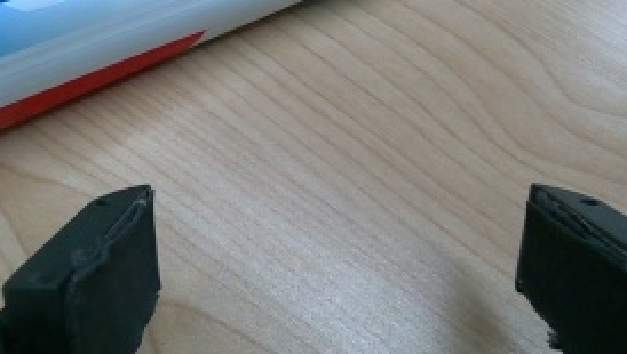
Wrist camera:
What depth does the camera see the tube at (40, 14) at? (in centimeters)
11.3 centimeters.
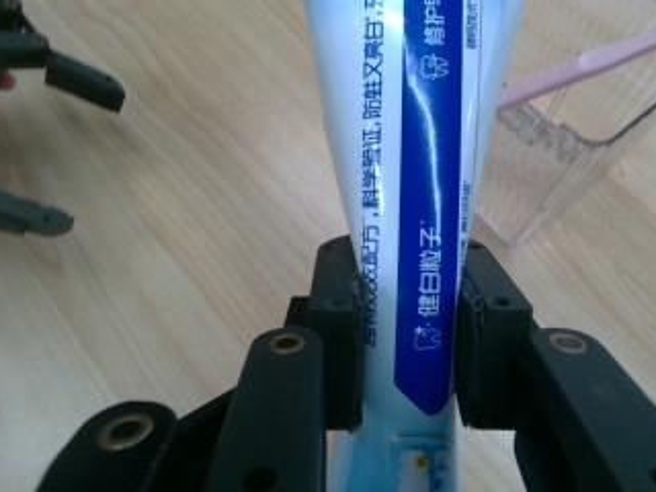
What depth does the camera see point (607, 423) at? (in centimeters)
5.1 centimeters.
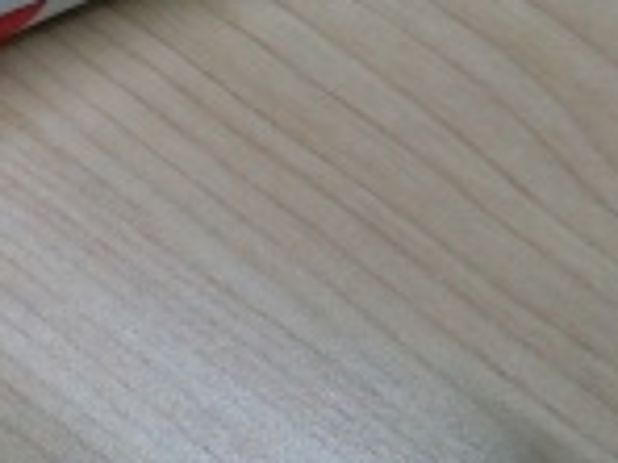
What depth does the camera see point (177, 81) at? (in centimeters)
14.1 centimeters.
